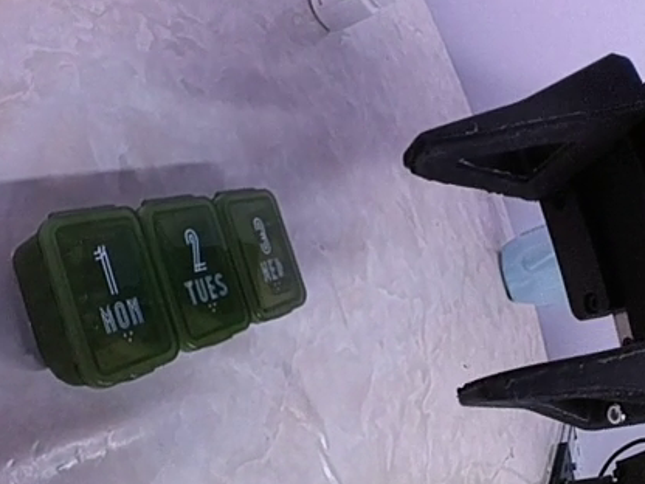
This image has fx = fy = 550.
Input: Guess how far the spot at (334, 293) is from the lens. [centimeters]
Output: About 25 cm from the camera.
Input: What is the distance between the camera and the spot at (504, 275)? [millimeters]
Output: It's roughly 515 mm from the lens.
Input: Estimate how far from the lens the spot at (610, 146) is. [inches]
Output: Roughly 7 in from the viewpoint.
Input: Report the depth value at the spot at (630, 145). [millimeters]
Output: Close to 160 mm.
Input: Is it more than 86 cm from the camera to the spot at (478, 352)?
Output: No.
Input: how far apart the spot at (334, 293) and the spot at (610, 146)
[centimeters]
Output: Around 13 cm, point to point.
